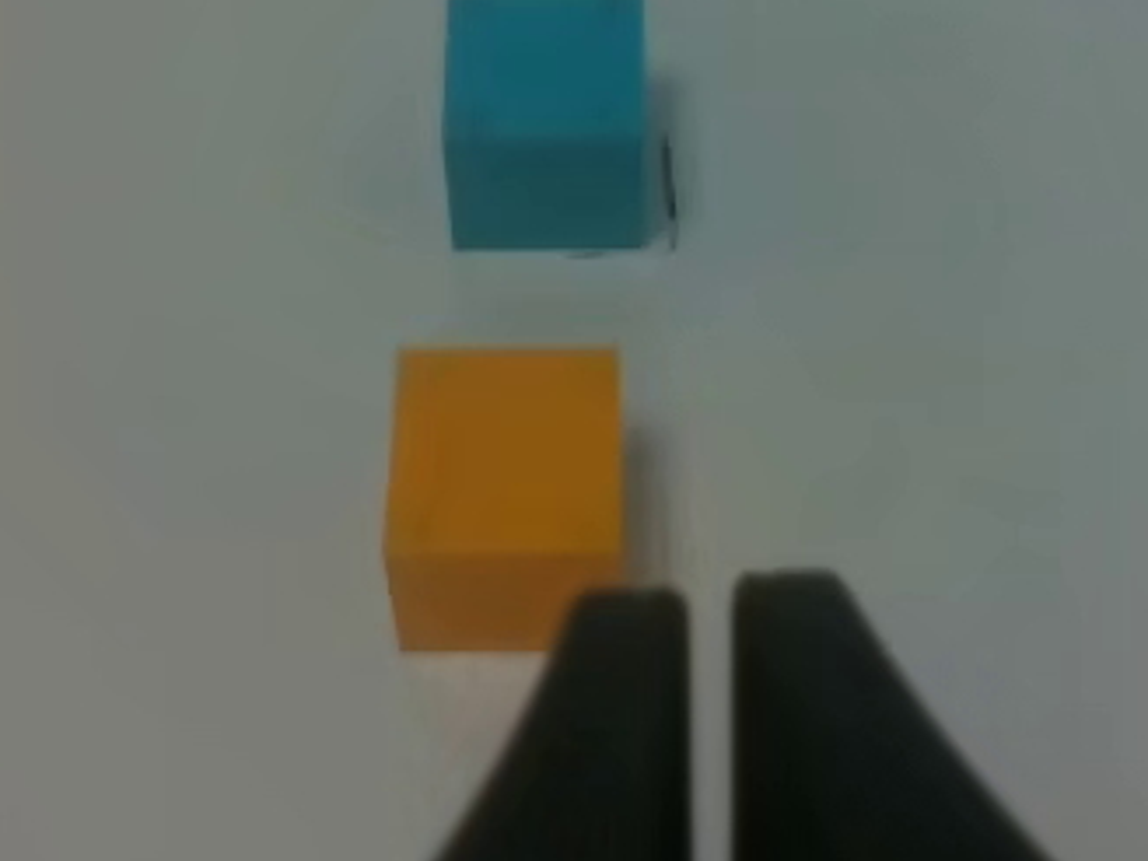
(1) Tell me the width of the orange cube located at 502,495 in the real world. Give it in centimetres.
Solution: Looks like 4.1cm.
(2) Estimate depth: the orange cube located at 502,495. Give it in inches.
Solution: That's 14.4in.
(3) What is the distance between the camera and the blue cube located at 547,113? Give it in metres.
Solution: The camera is 0.416m from the blue cube located at 547,113.
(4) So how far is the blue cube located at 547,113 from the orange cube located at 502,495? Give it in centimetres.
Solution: Approximately 8.4cm.
